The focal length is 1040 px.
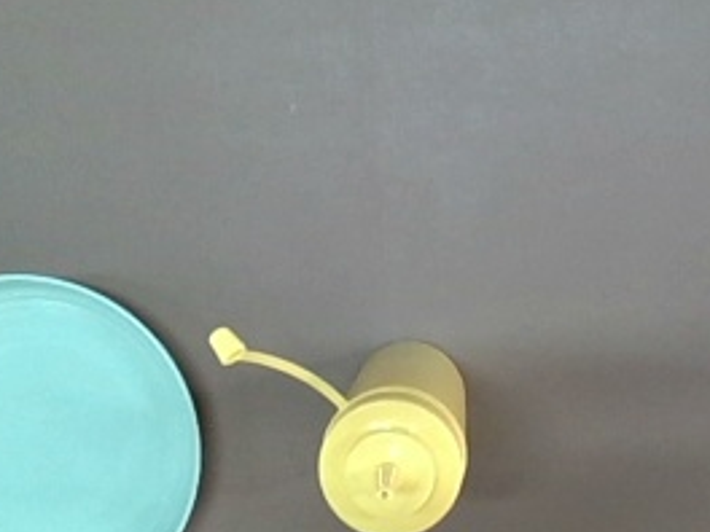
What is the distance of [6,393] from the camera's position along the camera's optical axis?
2.052 ft

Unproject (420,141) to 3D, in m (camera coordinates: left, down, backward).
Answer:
(-0.038, -0.070, -0.588)

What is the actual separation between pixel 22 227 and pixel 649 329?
0.364 meters

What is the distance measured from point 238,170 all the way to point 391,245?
0.317 ft

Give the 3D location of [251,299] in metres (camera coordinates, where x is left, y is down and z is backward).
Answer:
(0.058, 0.020, -0.609)

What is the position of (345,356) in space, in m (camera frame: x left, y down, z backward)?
(0.004, 0.052, -0.604)

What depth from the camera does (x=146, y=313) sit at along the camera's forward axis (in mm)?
618

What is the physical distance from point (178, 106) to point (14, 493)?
24.5 centimetres

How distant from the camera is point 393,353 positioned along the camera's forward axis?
0.565 m

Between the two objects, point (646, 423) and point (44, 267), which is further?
point (44, 267)

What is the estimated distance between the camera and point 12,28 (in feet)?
2.018

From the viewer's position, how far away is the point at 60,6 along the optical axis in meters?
0.610

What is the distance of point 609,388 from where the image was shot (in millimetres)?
584

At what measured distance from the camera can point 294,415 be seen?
2.004 feet

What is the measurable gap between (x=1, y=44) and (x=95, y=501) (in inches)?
10.51

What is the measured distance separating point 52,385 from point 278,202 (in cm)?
16.8

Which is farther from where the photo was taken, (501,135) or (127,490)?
(127,490)

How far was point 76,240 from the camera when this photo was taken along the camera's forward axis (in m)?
0.620

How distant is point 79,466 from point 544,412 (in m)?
0.272

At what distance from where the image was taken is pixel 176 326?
0.616 metres

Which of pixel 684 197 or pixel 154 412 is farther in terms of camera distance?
pixel 154 412
